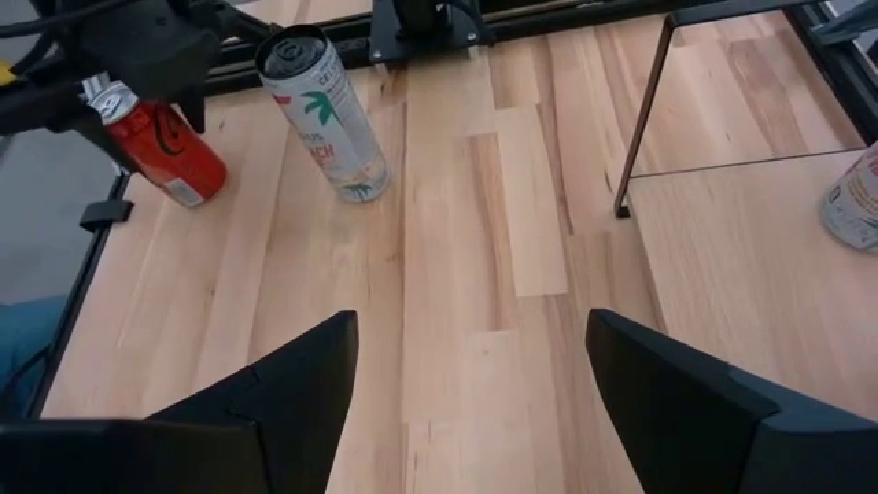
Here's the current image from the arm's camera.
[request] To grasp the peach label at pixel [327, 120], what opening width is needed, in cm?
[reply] 5.4
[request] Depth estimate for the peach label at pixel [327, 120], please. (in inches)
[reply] 13.3
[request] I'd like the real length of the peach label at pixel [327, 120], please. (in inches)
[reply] 6.2
